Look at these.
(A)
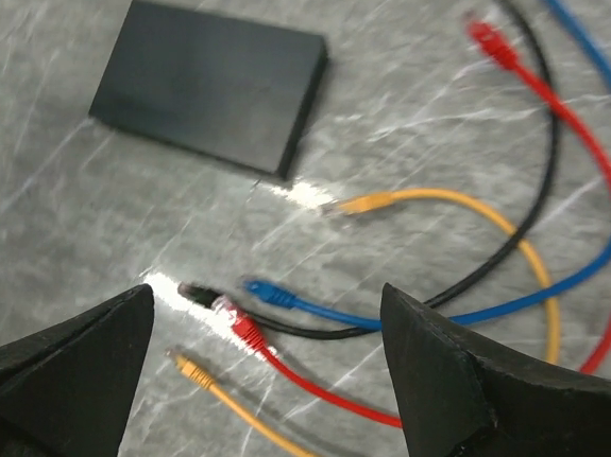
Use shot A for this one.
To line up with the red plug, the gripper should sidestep right.
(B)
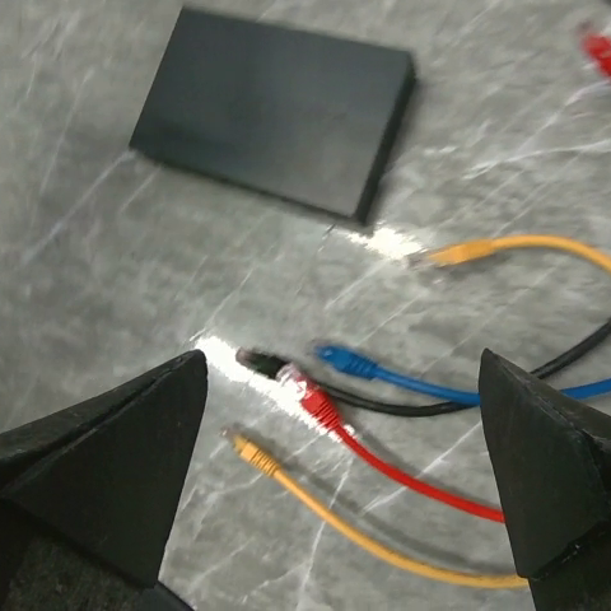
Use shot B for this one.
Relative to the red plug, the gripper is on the left.
